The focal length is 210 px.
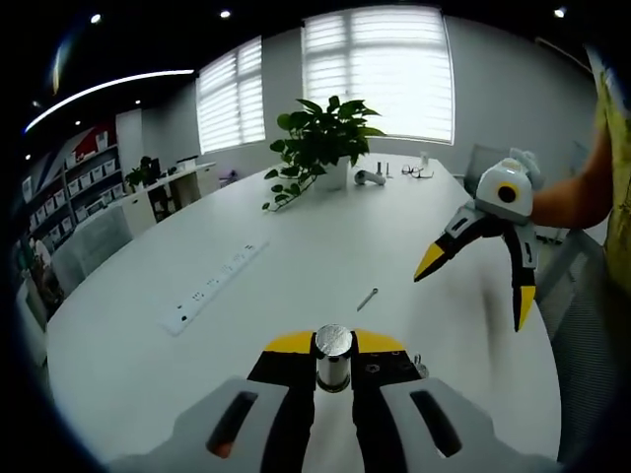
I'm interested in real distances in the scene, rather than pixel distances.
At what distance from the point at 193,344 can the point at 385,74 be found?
8.220ft

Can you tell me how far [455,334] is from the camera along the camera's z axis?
0.222m

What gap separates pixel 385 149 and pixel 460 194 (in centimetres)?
154.5

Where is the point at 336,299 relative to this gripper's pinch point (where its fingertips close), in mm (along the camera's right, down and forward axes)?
(7, 30, 189)

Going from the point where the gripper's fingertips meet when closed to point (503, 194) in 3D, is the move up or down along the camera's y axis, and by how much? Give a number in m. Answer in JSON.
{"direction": "up", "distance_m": 0.108}

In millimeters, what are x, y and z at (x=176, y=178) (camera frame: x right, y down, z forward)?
(-2461, -988, 2580)

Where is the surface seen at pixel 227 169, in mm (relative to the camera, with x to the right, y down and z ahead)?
(-1718, -1176, 3044)

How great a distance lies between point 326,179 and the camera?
2.376 ft

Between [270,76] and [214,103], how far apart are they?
4.351ft

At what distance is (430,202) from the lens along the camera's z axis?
63.3cm

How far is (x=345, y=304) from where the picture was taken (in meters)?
0.295

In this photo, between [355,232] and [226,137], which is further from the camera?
[226,137]

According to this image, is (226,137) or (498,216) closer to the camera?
(498,216)

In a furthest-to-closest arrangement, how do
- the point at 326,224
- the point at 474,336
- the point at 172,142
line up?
the point at 172,142 → the point at 326,224 → the point at 474,336

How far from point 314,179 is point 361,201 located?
0.178m

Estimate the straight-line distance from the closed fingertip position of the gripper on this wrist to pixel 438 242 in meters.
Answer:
0.172

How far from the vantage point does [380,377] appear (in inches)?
2.49

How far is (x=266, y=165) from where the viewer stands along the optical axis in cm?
273.6

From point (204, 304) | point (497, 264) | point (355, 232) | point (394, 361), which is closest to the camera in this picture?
point (394, 361)

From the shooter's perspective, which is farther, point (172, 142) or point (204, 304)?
point (172, 142)

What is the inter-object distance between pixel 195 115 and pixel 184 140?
64.2cm

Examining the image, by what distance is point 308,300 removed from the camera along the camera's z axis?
1.004ft

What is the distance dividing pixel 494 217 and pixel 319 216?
1.450 feet

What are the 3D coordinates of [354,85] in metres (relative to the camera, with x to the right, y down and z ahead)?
(0.272, -1.710, 1.820)

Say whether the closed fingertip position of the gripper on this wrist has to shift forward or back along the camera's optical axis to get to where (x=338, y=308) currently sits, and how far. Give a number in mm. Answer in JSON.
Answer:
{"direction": "forward", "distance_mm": 172}

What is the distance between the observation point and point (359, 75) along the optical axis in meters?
1.739

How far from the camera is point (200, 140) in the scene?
3022 millimetres
